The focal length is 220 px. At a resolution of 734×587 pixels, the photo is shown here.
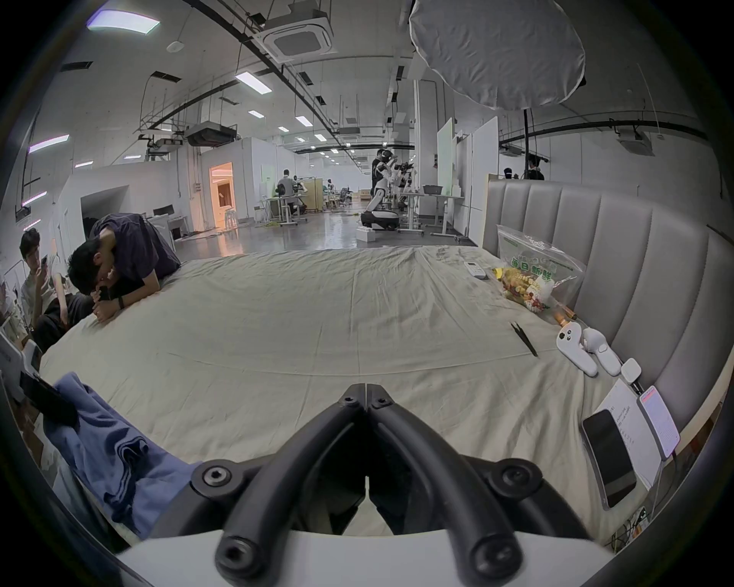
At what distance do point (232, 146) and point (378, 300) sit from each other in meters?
8.021

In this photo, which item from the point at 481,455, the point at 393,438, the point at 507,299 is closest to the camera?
the point at 393,438

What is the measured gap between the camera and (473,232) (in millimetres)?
2973

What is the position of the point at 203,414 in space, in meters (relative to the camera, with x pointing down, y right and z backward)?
(0.181, -0.245, -0.231)

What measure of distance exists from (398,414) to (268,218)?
23.685ft

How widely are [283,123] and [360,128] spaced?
8.800ft

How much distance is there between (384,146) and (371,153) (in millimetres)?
522

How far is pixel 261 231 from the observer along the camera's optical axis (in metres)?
4.922

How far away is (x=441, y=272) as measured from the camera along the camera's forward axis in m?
0.703

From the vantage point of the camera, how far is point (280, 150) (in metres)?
6.056

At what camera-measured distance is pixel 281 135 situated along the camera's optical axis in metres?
5.883

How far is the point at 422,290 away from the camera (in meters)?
0.587

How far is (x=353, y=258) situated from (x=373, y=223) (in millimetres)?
3266

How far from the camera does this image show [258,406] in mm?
262

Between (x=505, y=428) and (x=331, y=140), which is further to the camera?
(x=331, y=140)

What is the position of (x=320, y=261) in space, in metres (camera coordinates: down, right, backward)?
(-0.129, -0.184, -0.843)

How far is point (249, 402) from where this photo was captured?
0.265 meters

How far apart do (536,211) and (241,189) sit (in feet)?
25.179

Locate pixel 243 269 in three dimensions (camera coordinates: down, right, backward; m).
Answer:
(-0.101, -0.513, -0.806)

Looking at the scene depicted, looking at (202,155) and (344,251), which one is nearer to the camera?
(344,251)

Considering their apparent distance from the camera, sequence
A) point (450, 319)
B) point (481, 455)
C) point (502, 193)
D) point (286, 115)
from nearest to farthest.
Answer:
point (481, 455)
point (450, 319)
point (502, 193)
point (286, 115)

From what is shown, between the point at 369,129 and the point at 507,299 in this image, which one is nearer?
the point at 507,299

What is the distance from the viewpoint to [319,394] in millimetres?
290
